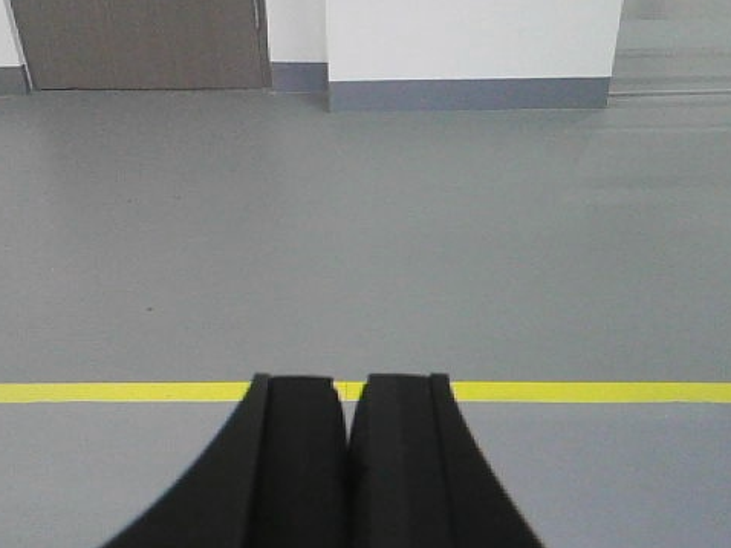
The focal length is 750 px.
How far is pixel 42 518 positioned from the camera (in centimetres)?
120.7

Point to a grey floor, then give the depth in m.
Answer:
(341, 238), 1.902 m

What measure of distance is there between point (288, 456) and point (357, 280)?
1.637 meters

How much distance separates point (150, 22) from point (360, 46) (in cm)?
81.9

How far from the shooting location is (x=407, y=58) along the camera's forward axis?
2507 millimetres

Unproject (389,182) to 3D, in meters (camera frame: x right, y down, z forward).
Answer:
(0.067, -0.261, 2.151)

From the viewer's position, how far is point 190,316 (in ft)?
5.400

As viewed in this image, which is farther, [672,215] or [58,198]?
[58,198]

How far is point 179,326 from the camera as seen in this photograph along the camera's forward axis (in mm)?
1615

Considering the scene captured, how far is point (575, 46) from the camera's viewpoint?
2473 millimetres

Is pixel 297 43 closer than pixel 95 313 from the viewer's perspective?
No

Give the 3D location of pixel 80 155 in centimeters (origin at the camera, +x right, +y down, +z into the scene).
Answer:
(-90.4, -37.7, 237.6)

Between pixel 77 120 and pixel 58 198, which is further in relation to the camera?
pixel 77 120

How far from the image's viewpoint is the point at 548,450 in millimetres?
1297

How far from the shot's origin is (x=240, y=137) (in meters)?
2.465

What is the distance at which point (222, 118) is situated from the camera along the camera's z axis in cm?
260.1

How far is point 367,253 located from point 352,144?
25.43 inches

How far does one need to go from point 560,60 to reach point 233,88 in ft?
3.932
